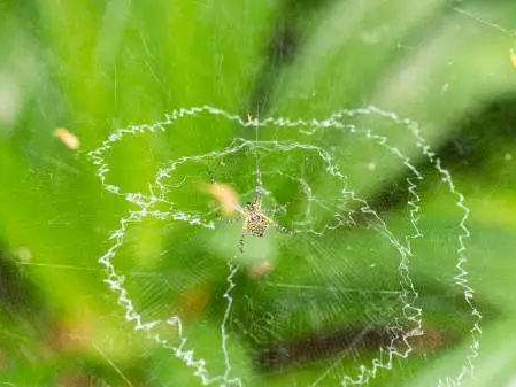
What's the real length of the spider, longest dimension, in mm? Just the number.

20

Tell me the distance between the camera and the spider. Answer in mm. Just the number.

174

Camera-to-orb web at (x=298, y=264) range, in mm? Just the number.

173

